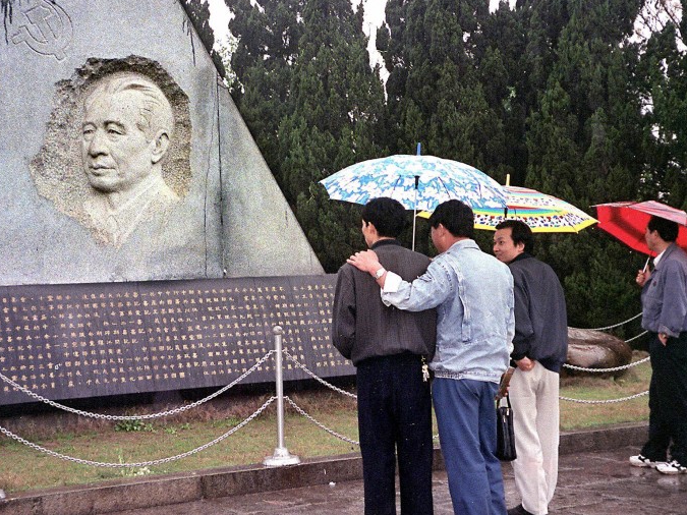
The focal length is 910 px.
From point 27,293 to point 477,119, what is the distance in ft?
24.8

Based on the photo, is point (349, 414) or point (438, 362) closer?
point (438, 362)

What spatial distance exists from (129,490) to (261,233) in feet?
10.2

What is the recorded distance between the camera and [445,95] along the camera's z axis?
1282cm

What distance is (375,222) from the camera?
3.77m

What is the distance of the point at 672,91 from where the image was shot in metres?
11.7

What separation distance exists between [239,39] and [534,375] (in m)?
14.2

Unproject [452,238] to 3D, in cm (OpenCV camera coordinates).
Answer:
(46, -8, 387)

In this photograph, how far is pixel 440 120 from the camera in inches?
503

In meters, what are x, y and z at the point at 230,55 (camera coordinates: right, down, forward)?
(-2.27, -4.06, 18.29)

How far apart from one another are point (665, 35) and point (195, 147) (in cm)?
767

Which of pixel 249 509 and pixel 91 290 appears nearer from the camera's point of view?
pixel 249 509

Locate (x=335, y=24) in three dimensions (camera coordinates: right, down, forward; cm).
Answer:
(-14, -387, 1517)

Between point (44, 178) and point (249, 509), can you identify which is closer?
point (249, 509)

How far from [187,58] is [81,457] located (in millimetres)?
3356

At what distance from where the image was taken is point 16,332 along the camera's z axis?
6.44 m

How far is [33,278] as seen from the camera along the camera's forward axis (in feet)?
22.4

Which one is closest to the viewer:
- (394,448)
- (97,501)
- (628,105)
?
(394,448)

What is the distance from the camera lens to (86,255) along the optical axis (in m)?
7.03

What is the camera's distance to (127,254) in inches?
284

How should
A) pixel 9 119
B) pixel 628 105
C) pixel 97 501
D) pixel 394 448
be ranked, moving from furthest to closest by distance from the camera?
pixel 628 105
pixel 9 119
pixel 97 501
pixel 394 448

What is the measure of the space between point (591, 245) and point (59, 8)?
744 cm

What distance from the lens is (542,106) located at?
12310 millimetres
